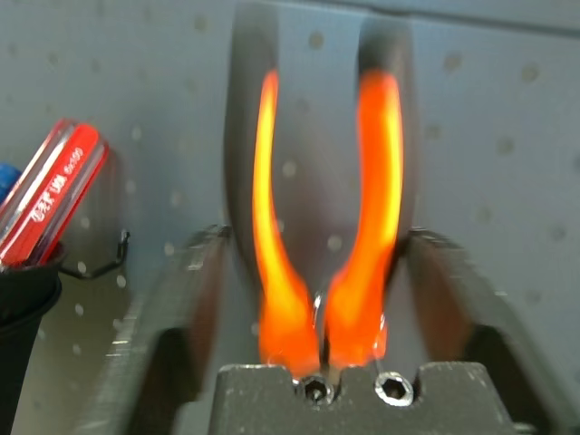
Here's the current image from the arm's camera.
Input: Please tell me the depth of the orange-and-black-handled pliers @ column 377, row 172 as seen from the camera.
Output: The camera is 0.126 m from the orange-and-black-handled pliers @ column 377, row 172.
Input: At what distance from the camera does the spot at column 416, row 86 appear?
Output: I'd estimate 0.133 m.
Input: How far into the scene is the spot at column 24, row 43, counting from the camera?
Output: Maybe 0.181 m.
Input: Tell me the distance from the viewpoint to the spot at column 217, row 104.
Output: About 0.156 m.
